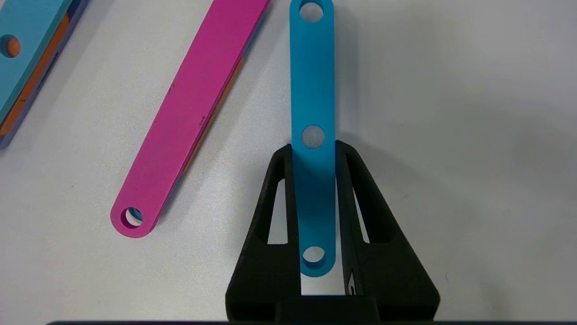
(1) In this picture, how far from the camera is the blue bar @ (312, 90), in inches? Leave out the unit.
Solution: 4.7
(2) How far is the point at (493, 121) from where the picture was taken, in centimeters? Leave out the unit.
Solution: 13.5
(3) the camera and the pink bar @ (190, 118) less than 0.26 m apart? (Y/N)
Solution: Y
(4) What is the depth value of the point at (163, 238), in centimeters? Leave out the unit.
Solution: 13.8
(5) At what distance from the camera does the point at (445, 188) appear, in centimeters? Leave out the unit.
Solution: 13.7
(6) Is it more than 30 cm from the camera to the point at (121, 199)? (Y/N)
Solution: N
